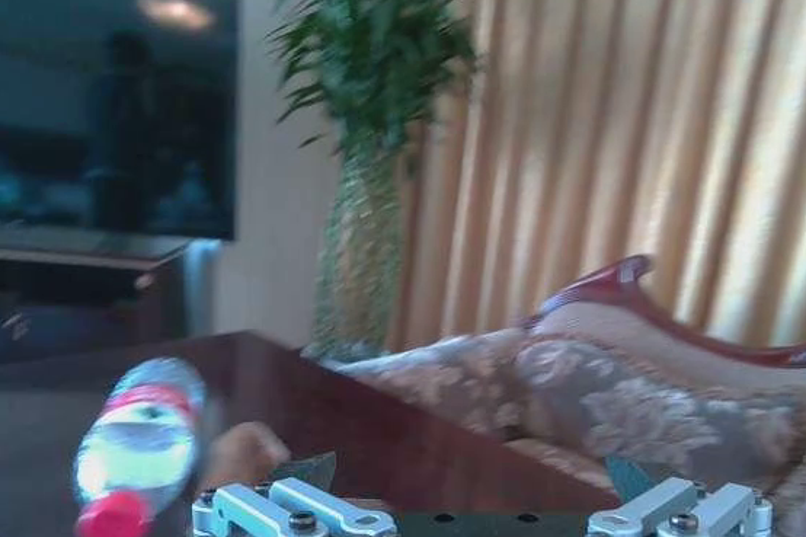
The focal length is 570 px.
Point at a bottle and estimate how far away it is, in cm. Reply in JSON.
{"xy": [131, 451], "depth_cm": 37.8}
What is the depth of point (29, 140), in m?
1.98
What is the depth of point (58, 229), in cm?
213.6
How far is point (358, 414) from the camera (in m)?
0.58
